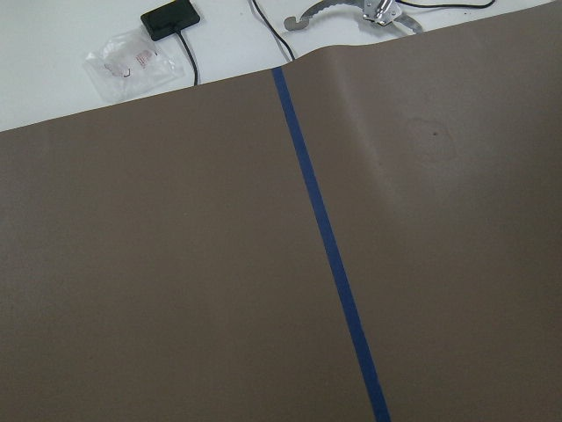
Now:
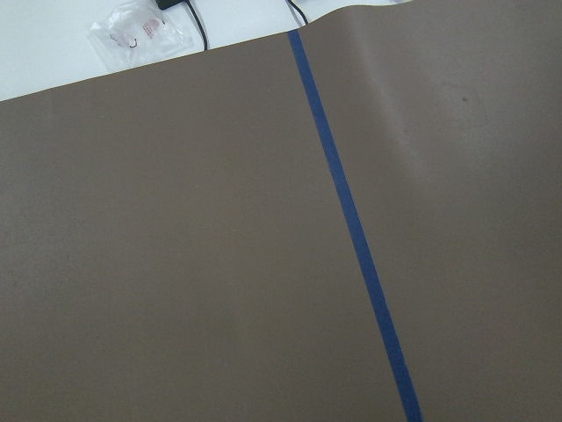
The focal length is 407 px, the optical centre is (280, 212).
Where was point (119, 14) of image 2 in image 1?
[114, 45]
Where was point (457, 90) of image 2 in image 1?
[427, 125]
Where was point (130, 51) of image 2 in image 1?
[123, 80]
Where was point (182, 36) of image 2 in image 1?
[173, 66]
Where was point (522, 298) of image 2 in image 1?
[486, 320]
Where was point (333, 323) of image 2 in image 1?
[311, 344]
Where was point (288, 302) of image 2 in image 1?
[270, 325]
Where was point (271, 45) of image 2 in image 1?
[257, 81]
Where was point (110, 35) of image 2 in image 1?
[104, 65]
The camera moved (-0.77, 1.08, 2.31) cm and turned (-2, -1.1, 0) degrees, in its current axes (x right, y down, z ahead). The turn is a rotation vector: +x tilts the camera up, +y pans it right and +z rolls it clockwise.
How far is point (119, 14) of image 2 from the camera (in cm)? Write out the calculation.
Match in image 1: (114, 45)
Lens distortion: small
Corrected for the turn = (114, 45) rotated by (2, 1.1, 0) degrees = (121, 30)
Disparity in y = 30 − 14 = 16 px
Pixels from centre = 30 − 212 = -182 px
Depth = (focal length × move down − pixels from centre × move ahead) ÷ disparity = (407 × 1.08 − (-182) × 2.31) ÷ 16 = (439.56 − (-420.42)) ÷ 16 = 859.98 ÷ 16 = 53.7 cm
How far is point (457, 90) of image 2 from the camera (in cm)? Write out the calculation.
Match in image 1: (427, 125)
Lens distortion: small
Corrected for the turn = (427, 125) rotated by (2, 1.1, 0) degrees = (437, 109)
Disparity in x = 437 − 457 = -20 px
Pixels from centre = 437 − 280 = 157 px
Depth = (focal length × move right − pixels from centre × move ahead) ÷ disparity = (407 × (-0.77) − 157 × 2.31) ÷ (-20) = (-313.39 − 362.67) ÷ (-20) = -676.06 ÷ (-20) = 33.8 cm
